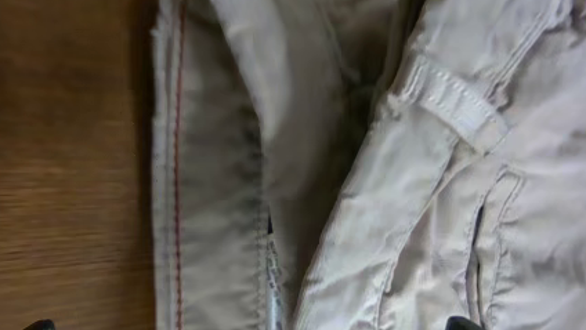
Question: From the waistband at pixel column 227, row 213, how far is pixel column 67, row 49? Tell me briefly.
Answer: Somewhere around 7.0 centimetres.

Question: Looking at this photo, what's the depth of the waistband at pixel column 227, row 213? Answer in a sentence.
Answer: The waistband at pixel column 227, row 213 sits about 15.1 centimetres away.

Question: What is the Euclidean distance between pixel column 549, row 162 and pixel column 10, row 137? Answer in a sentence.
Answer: The distance is about 22.3 centimetres.

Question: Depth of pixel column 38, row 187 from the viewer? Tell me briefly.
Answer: Close to 11.9 centimetres.

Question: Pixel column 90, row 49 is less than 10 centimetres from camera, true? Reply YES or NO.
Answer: NO

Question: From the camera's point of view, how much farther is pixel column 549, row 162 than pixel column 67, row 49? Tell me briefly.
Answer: Just about 9.9 centimetres.

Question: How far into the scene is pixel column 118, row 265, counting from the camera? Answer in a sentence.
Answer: I'd estimate 13.2 centimetres.

